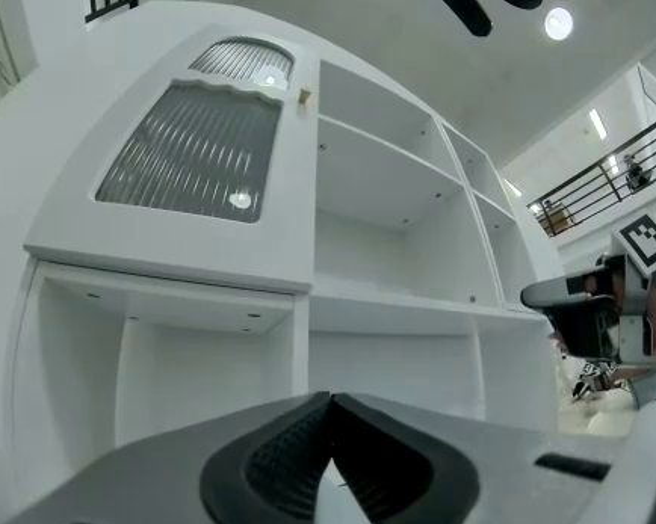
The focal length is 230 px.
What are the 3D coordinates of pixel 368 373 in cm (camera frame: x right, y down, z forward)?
(9.3, 25.9, 48.5)

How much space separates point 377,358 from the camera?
0.509m

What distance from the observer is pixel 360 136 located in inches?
15.84

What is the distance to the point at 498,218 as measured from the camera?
59.9 cm

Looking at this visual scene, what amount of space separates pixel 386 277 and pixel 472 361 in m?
0.428

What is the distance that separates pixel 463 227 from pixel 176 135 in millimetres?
567

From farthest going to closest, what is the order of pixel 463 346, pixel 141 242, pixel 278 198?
pixel 463 346 → pixel 278 198 → pixel 141 242

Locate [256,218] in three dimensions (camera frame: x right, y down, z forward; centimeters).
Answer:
(-7.3, -4.6, 22.9)

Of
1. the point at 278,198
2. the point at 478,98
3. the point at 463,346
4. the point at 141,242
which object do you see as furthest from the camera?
the point at 478,98

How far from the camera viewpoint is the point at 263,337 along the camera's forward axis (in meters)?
0.393

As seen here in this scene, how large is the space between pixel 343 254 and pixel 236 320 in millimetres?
343

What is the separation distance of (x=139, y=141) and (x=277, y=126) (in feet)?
0.589

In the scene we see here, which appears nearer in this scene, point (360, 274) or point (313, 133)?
point (313, 133)

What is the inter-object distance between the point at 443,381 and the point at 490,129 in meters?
5.949

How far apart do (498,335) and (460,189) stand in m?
0.482

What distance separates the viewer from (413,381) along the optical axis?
1.711ft

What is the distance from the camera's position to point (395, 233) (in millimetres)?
679

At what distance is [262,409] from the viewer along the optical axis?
8.2cm

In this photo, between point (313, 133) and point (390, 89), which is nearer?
point (313, 133)

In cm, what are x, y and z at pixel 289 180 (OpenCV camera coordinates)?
(-4.5, -9.7, 26.3)

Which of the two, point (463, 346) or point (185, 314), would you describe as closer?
point (185, 314)

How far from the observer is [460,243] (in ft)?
1.616

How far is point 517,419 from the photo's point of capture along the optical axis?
468 millimetres
